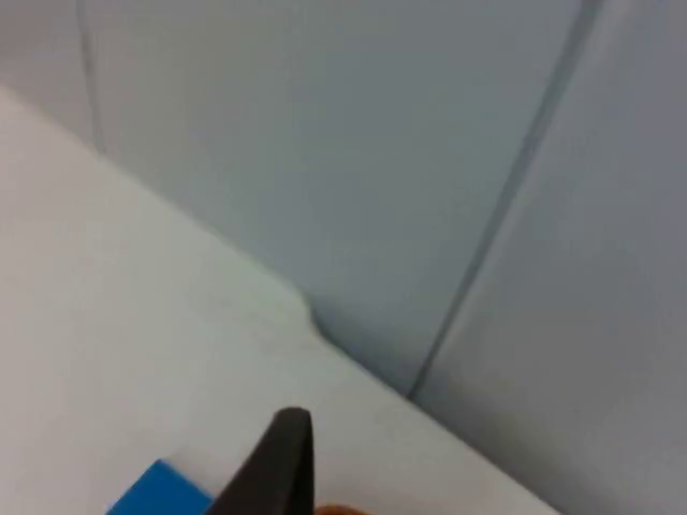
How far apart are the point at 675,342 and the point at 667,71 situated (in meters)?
0.172

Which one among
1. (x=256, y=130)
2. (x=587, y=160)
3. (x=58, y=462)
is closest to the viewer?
(x=587, y=160)

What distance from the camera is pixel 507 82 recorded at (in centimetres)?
36.1

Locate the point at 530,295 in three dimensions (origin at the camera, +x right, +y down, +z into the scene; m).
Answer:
(0.128, 0.013, 0.445)

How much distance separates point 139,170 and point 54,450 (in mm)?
294

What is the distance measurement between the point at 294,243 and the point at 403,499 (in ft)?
0.743

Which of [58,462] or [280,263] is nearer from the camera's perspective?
[58,462]

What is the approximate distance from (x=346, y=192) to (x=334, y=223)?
0.036 m

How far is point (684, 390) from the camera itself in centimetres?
41.4

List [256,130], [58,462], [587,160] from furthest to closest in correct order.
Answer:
1. [256,130]
2. [58,462]
3. [587,160]

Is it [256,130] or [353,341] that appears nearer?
[256,130]

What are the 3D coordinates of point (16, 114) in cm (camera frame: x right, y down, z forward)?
(-32.5, -16.2, 66.0)

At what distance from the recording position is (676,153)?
32.6 centimetres

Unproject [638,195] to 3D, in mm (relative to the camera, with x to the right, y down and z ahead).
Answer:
(159, -43, 354)

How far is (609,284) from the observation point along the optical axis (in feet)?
1.320

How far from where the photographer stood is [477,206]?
16.83 inches

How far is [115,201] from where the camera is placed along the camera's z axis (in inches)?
24.00

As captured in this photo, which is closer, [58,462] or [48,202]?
[58,462]

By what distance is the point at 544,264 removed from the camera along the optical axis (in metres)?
0.423

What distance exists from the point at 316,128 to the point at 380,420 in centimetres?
23.1

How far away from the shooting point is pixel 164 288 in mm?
557

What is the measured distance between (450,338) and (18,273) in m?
0.353

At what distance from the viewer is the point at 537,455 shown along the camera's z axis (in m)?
0.542
